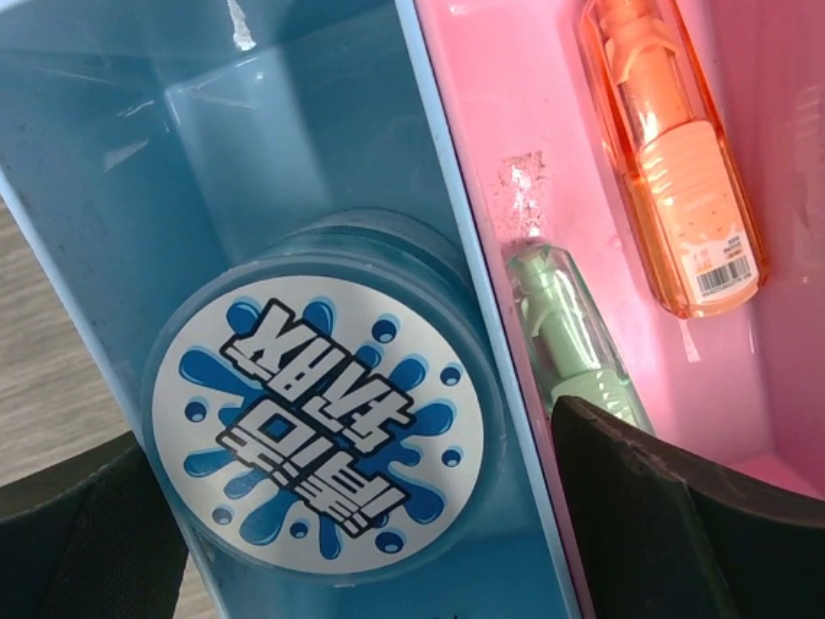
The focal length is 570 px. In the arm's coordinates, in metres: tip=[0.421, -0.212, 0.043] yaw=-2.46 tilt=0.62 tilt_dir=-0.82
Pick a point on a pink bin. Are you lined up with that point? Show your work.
Pink bin: at (518, 73)
Where the gripper would land, going straight down: (390, 405)
Error right in the picture: about 0.032 m
Error up in the picture: about 0.085 m
Picture right, in the arm's axes = (cos(yaw), sin(yaw)) = (cos(-2.46), sin(-2.46)) = (-0.777, -0.630)
Picture up, in the arm's axes = (-sin(yaw), cos(yaw)) = (0.630, -0.777)
Move = error right * picture right + error up * picture up = 0.032 * (-0.777, -0.630) + 0.085 * (0.630, -0.777) = (0.029, -0.086) m
New position = tip + move = (0.421, -0.212) + (0.029, -0.086) = (0.450, -0.298) m
Distance to move = sqrt(0.029^2 + (-0.086)^2) = 0.091 m
Lined up (within 0.02 m)? 0.091 >= 0.02, so no
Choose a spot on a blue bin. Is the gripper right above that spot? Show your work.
Blue bin: at (113, 143)
Where the gripper would land, going straight down: (390, 405)
Error right in the picture: about -0.061 m
Error up in the picture: about 0.065 m
Picture right, in the arm's axes = (cos(yaw), sin(yaw)) = (cos(-2.46), sin(-2.46)) = (-0.777, -0.630)
Picture up, in the arm's axes = (-sin(yaw), cos(yaw)) = (0.630, -0.777)
Move = error right * picture right + error up * picture up = -0.061 * (-0.777, -0.630) + 0.065 * (0.630, -0.777) = (0.088, -0.012) m
New position = tip + move = (0.421, -0.212) + (0.088, -0.012) = (0.509, -0.224) m
Distance to move = sqrt(0.088^2 + (-0.012)^2) = 0.089 m
Lined up (within 0.02 m)? 0.089 >= 0.02, so no
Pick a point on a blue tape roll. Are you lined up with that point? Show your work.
Blue tape roll: at (319, 420)
Where the gripper would land, going straight down: (390, 405)
Error right in the picture: about -0.009 m
Error up in the picture: about 0.018 m, after correcting for the viewing angle (in raw pixels, the point is below the landing spot)
Picture right, in the arm's axes = (cos(yaw), sin(yaw)) = (cos(-2.46), sin(-2.46)) = (-0.777, -0.630)
Picture up, in the arm's axes = (-sin(yaw), cos(yaw)) = (0.630, -0.777)
Move = error right * picture right + error up * picture up = -0.009 * (-0.777, -0.630) + 0.018 * (0.630, -0.777) = (0.018, -0.008) m
New position = tip + move = (0.421, -0.212) + (0.018, -0.008) = (0.439, -0.220) m
Distance to move = sqrt(0.018^2 + (-0.008)^2) = 0.01970 m
Lined up (within 0.02 m)? 0.01970 < 0.02, so yes
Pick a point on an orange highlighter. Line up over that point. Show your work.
Orange highlighter: at (675, 143)
Where the gripper would land, going straight down: (390, 405)
Error right in the picture: about 0.070 m
Error up in the picture: about 0.067 m
Picture right, in the arm's axes = (cos(yaw), sin(yaw)) = (cos(-2.46), sin(-2.46)) = (-0.777, -0.630)
Picture up, in the arm's axes = (-sin(yaw), cos(yaw)) = (0.630, -0.777)
Move = error right * picture right + error up * picture up = 0.070 * (-0.777, -0.630) + 0.067 * (0.630, -0.777) = (-0.012, -0.096) m
New position = tip + move = (0.421, -0.212) + (-0.012, -0.096) = (0.409, -0.308) m
Distance to move = sqrt((-0.012)^2 + (-0.096)^2) = 0.097 m
Lined up before moving (within 0.02 m)? 0.097 >= 0.02, so no
